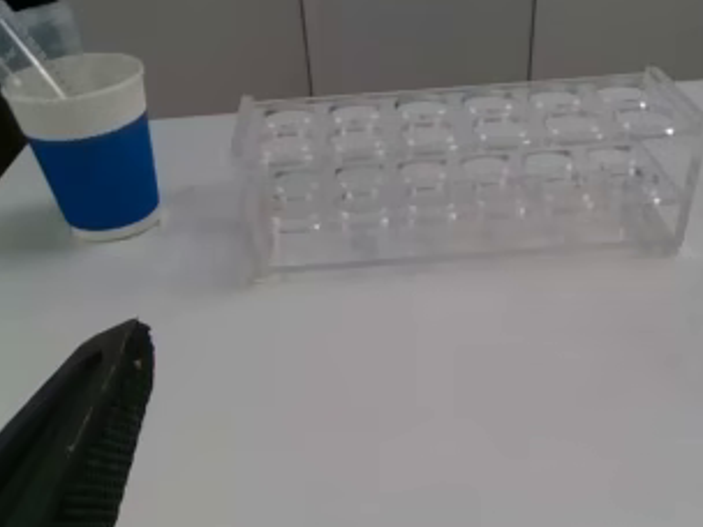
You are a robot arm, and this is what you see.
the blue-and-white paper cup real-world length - 4.2 inches.
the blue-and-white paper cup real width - 2.5 inches.
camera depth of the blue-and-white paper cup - 15.9 inches.
